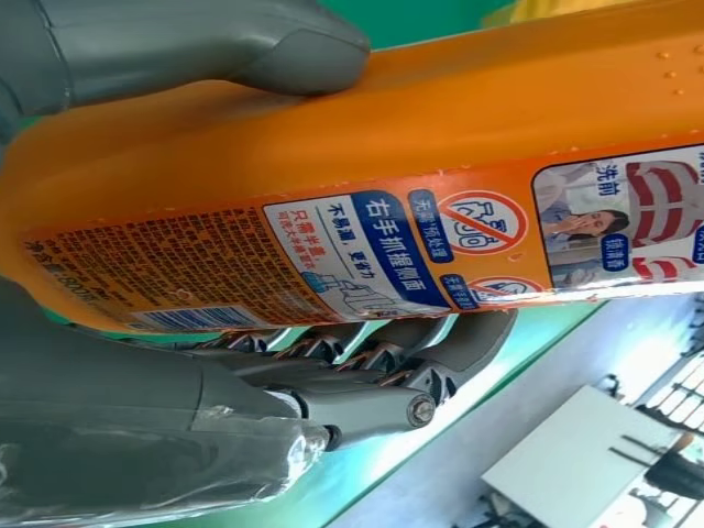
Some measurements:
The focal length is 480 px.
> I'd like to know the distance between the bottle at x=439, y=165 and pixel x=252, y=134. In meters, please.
0.04 meters
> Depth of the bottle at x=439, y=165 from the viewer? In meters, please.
0.10 meters
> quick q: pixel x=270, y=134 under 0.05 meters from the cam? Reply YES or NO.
NO
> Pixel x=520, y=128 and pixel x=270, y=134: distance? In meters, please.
0.05 meters
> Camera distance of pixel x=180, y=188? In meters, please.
0.12 meters
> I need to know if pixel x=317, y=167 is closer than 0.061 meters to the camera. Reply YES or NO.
NO
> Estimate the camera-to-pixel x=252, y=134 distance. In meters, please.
0.11 meters
